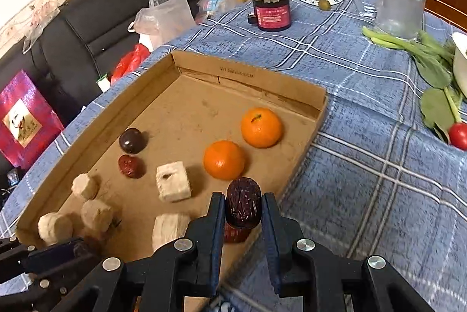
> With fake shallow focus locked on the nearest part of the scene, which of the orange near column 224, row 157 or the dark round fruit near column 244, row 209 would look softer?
The orange.
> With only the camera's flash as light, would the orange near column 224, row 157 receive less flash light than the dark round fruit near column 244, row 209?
Yes.
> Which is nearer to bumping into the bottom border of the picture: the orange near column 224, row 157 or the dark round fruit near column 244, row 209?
The dark round fruit.
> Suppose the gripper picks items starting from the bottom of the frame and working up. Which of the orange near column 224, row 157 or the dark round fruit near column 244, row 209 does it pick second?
The orange.
